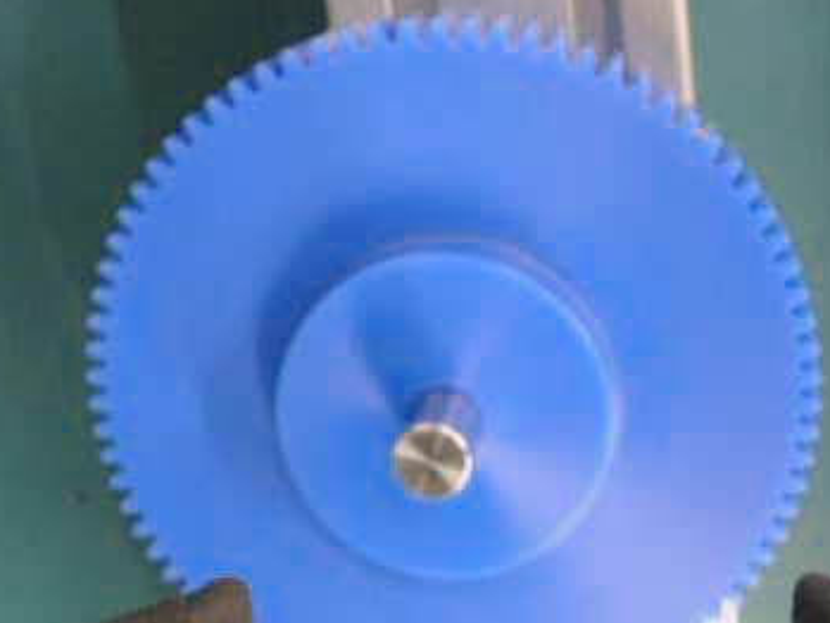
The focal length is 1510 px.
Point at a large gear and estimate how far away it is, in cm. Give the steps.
Position in the image: (455, 369)
Edges: (191, 119), (713, 613)
Size in the image = √((713 - 191)² + (613 - 119)²) = 719 px
Physical size ≈ 11.9 cm
Distance = focal length × physical size / size in the image = 1510 × 11.9 / 719 = 25.0 cm
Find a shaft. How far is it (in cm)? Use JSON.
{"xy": [434, 460], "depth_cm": 22.7}
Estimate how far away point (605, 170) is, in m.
0.236
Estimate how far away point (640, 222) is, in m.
0.239
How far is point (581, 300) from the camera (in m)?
0.242
